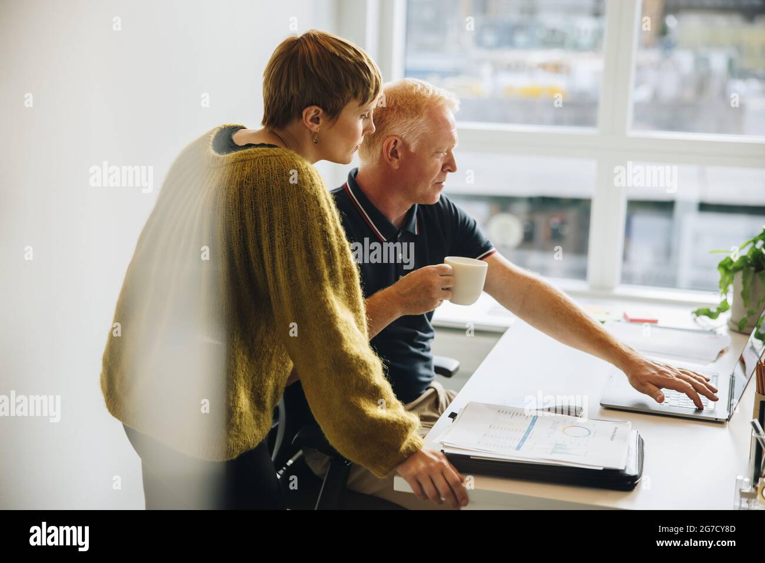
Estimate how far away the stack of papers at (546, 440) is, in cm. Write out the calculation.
Edge pixels: (449, 428), (629, 452)
Physical size ≈ 30.7 cm
Size in pixels = sqrt((629 - 449)^2 + (452 - 428)^2) = 182 px
Focal length ≈ 750 px
Distance from the camera = focal length * physical size / size in pixels = 750 * 30.7 / 182 = 126.5 cm
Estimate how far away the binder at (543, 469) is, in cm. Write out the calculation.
Edge pixels: (453, 465), (644, 446)
Physical size ≈ 29.6 cm
Size in pixels = sqrt((644 - 453)^2 + (465 - 446)^2) = 192 px
Distance from the camera = focal length * physical size / size in pixels = 750 * 29.6 / 192 = 115.6 cm
